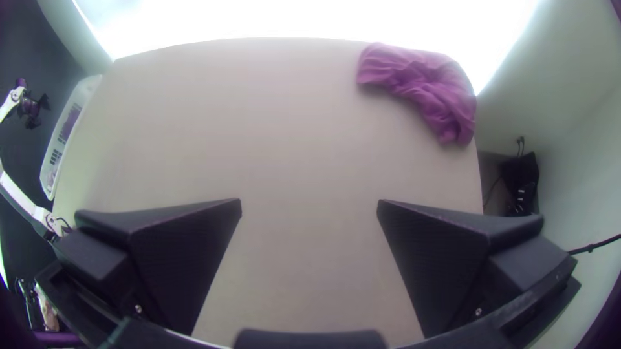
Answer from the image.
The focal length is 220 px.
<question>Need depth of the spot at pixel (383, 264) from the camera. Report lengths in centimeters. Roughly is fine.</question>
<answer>The camera is 29 cm from the spot at pixel (383, 264).</answer>
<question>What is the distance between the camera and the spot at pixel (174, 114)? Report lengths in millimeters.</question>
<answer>437 mm from the camera.</answer>
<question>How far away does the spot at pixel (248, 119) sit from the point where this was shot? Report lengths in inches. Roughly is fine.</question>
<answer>The depth is 16 in.</answer>
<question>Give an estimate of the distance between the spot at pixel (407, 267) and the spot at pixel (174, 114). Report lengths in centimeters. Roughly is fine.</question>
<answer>My estimate is 52 cm.</answer>
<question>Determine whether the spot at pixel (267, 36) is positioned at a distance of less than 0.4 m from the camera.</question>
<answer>no</answer>
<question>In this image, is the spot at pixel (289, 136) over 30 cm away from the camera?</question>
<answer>yes</answer>
